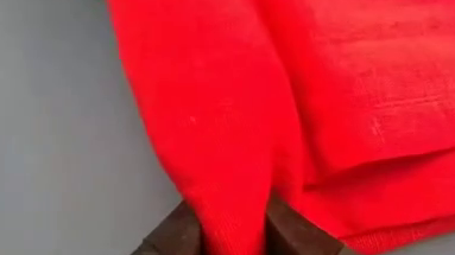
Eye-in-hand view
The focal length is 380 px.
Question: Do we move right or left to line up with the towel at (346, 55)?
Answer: The answer is right.

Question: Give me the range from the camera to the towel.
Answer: Close to 12.8 cm.

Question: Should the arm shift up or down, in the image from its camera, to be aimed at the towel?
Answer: Up, in the camera frame.

